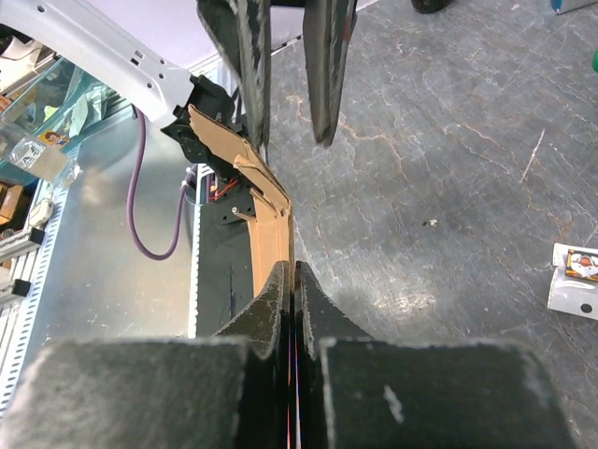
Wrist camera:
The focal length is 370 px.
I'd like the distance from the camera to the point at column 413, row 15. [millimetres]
546 mm.
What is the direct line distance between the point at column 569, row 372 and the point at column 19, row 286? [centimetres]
80.8 cm.
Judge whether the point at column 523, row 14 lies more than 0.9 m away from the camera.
No.
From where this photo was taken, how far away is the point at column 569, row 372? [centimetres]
29.5 cm.
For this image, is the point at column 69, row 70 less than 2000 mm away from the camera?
Yes.
